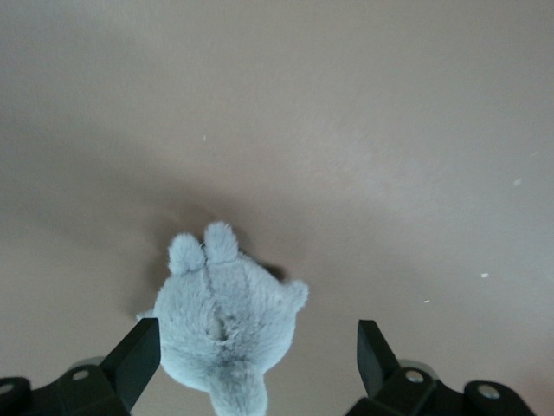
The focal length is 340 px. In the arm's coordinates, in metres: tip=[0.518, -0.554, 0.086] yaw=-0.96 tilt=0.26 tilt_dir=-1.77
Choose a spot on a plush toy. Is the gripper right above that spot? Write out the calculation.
Plush toy: at (226, 314)
Spot straight below the gripper: (252, 308)
Gap right in the picture ≈ -0.015 m
Gap up in the picture ≈ 0.000 m
Picture right, in the arm's axes = (cos(yaw), sin(yaw)) = (cos(-0.96), sin(-0.96)) = (0.574, -0.819)
Picture up, in the arm's axes = (-sin(yaw), cos(yaw)) = (0.819, 0.574)
Move = gap right × picture right + gap up × picture up = -0.015 × (0.574, -0.819) + 0.000 × (0.819, 0.574) = (-0.009, 0.012) m
New position = tip + move = (0.518, -0.554) + (-0.009, 0.012) = (0.509, -0.542) m
Length of the move = √((-0.009)² + 0.012²) = 0.015 m
Lined up (within 0.02 m)? 0.015 < 0.02, so yes
